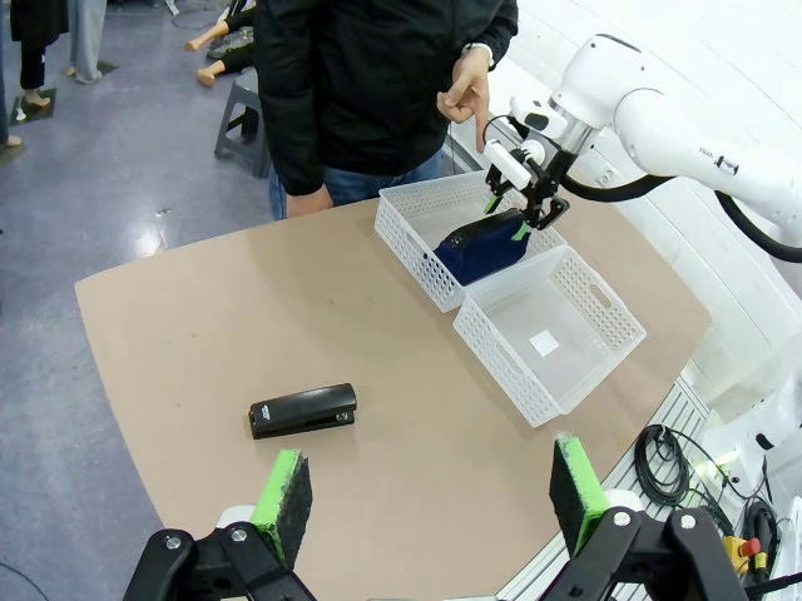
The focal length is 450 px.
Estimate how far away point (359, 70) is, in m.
0.604
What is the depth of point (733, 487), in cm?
82.0
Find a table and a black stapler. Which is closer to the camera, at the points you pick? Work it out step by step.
Table: pixel (188, 326), depth ~ 51.2 cm
Black stapler: pixel (302, 410), depth ~ 46.4 cm
Depths: 46.4 < 51.2
Answer: black stapler
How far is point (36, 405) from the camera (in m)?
1.060
